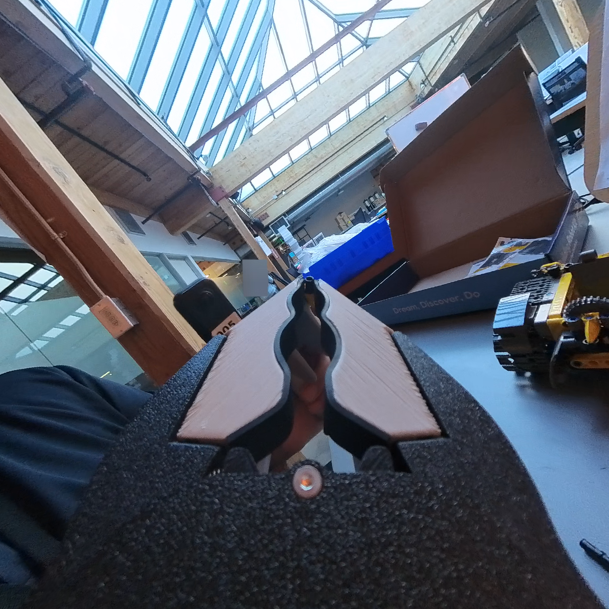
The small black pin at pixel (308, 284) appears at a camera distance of 6 inches.
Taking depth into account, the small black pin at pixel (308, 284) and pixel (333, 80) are 246 inches apart.
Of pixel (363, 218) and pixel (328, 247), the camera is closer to pixel (328, 247).
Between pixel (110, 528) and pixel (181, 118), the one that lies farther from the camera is pixel (181, 118).
